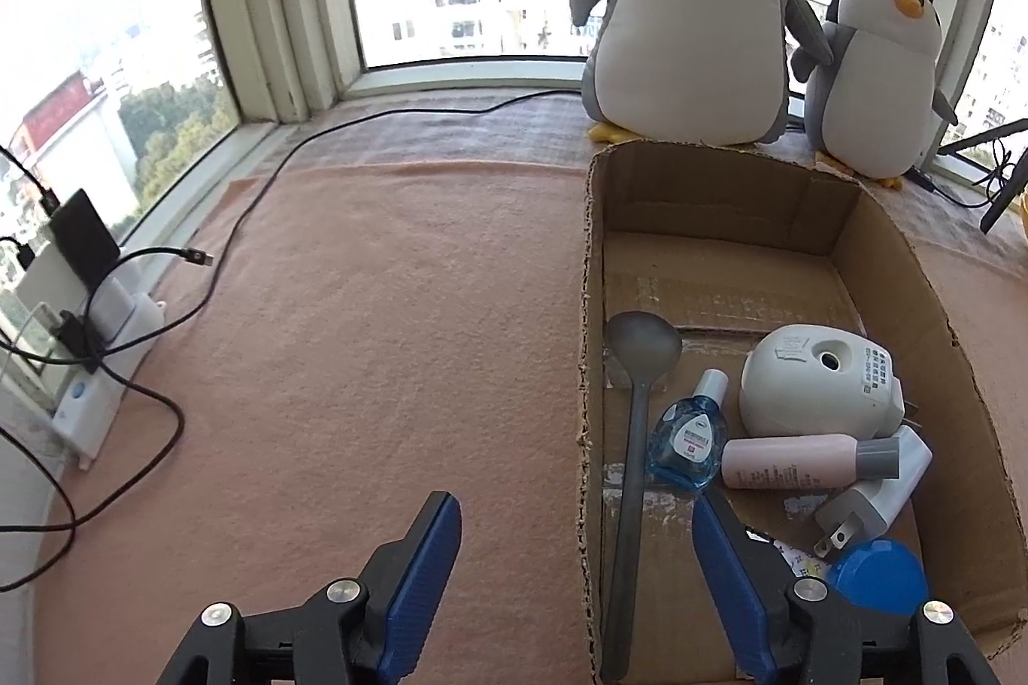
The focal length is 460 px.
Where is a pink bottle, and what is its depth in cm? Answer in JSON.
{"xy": [792, 461], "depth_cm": 15.6}
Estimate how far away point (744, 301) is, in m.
0.239
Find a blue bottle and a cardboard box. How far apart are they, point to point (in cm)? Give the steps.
Blue bottle: pixel (688, 441), depth: about 17.7 cm
Cardboard box: pixel (729, 243), depth: about 26.8 cm
Difference in the image plane: about 12.0 cm
Depth difference = 26.8 - 17.7 = 9.1 cm
Straight-line distance = sqrt(difference in the image plane^2 + depth difference^2) = sqrt(12.0^2 + 9.1^2) = 15.1 cm
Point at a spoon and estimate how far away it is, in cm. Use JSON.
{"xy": [642, 342], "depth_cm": 21.7}
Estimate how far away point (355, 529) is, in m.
0.171
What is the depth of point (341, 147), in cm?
35.4
